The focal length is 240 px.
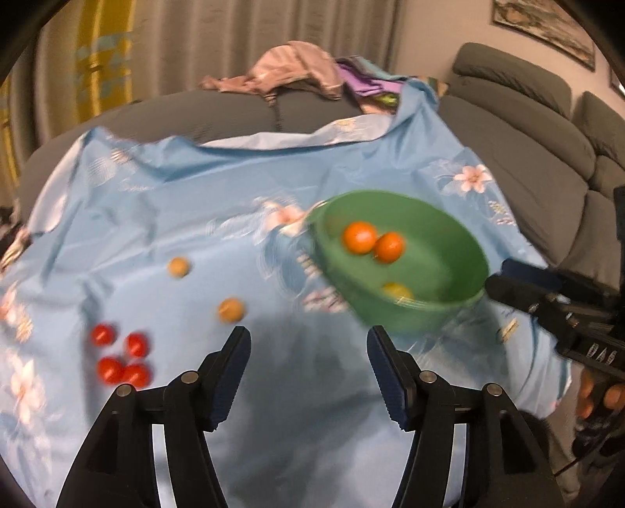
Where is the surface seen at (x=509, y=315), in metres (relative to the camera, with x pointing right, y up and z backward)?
(0.303, -0.072, -0.271)

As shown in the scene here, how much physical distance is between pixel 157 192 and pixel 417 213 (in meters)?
0.498

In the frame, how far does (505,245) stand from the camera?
0.382 m

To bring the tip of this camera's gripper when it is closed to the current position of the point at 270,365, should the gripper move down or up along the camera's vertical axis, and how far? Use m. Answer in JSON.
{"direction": "down", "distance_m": 0.056}

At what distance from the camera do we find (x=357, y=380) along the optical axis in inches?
7.37

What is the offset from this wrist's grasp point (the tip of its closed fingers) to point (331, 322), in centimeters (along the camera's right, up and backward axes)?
(1.9, -1.6, -9.3)

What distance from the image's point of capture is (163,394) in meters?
0.059

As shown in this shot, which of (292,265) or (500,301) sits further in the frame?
(292,265)

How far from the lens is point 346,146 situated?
579 millimetres

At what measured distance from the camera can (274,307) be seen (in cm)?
25.8

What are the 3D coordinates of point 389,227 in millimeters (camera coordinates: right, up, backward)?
(115, 60, -339)

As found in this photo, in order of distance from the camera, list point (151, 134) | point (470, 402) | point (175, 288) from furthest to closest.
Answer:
point (151, 134) → point (175, 288) → point (470, 402)

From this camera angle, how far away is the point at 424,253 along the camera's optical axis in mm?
328

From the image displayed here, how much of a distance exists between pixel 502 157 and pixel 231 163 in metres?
0.806

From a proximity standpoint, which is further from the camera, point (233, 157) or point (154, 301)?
point (233, 157)

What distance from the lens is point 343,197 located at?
0.958ft

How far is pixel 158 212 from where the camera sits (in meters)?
0.358

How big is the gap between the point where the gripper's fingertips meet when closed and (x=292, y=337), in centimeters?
10.9

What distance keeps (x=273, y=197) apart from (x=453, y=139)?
0.613 meters

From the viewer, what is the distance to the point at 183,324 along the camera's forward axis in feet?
0.751

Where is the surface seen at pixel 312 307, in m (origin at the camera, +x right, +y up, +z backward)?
(0.001, -0.039, -0.238)

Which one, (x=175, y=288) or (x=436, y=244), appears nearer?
(x=175, y=288)

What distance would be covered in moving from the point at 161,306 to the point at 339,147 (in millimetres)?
557

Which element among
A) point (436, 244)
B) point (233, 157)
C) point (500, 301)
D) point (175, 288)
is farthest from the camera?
point (233, 157)

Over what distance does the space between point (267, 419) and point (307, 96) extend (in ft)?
2.328

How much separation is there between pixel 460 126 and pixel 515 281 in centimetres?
78.0

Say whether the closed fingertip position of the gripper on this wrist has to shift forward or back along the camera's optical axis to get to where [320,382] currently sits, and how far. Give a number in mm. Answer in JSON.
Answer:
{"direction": "forward", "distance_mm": 68}
